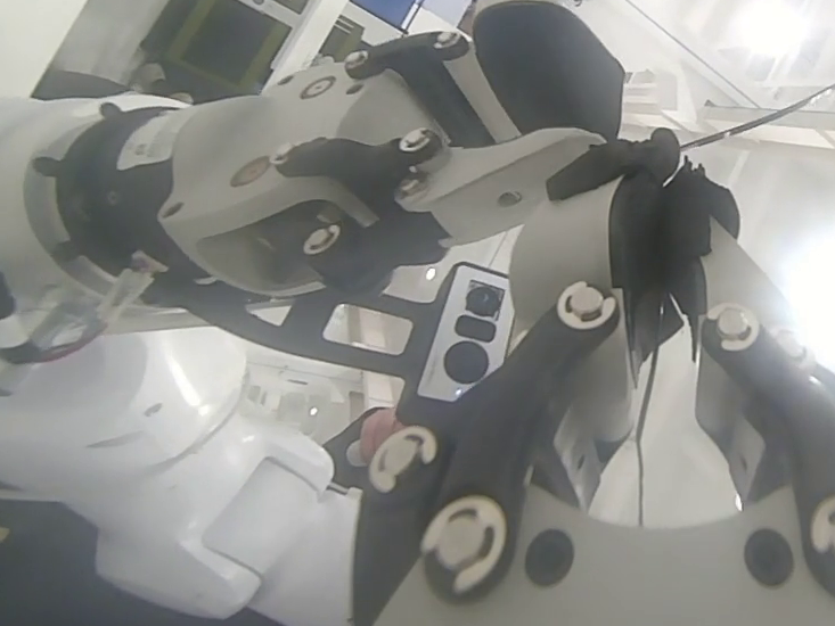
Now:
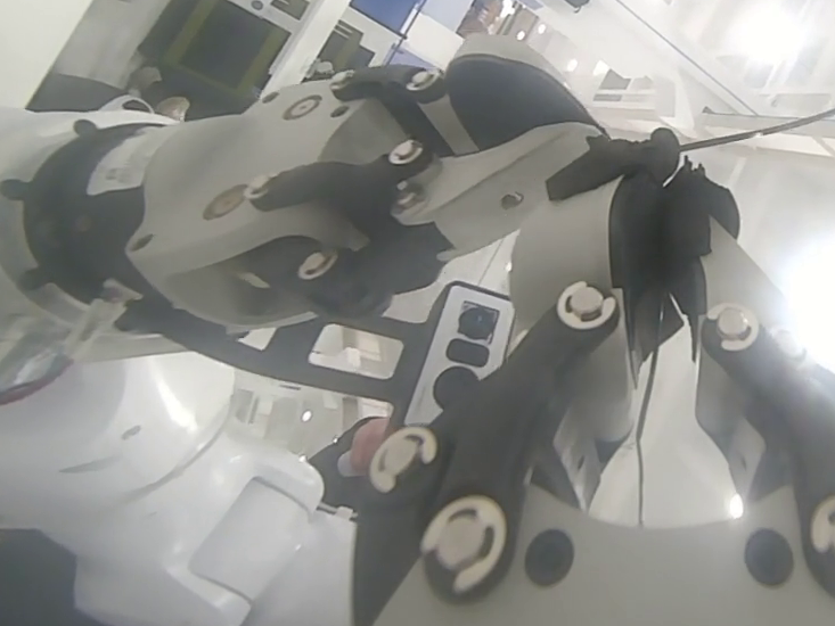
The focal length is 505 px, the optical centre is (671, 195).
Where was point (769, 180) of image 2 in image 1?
[771, 173]
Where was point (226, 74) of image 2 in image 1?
[228, 70]
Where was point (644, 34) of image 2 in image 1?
[645, 28]
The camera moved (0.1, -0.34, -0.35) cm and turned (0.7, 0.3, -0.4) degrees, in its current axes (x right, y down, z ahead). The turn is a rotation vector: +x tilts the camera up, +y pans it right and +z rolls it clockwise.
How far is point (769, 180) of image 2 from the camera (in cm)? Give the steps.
Same point in image 1: (771, 173)
Lens distortion: small
Corrected for the turn = (771, 173) rotated by (-0.7, -0.3, 0.4) degrees = (768, 180)
Parallax in x = 768 - 769 = -1 px, too small to triangulate
Estimated depth: about 536.3 cm
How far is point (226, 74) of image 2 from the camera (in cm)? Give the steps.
Same point in image 1: (228, 70)
Lens distortion: small
Corrected for the turn = (228, 70) rotated by (-0.7, -0.3, 0.4) degrees = (226, 73)
Parallax in y = 73 - 74 = -1 px, too small to triangulate
Estimated depth: about 241.7 cm
